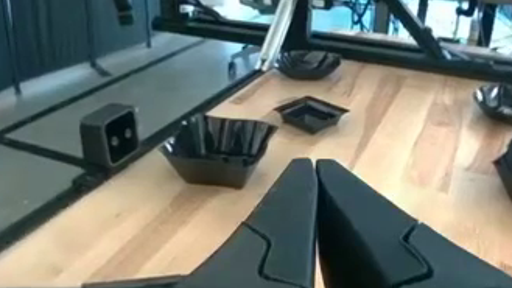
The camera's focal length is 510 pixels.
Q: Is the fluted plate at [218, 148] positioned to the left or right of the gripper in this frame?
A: left
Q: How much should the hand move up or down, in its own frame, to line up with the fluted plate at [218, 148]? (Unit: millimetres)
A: down by 153
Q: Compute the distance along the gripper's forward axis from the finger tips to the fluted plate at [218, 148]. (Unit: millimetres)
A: 332
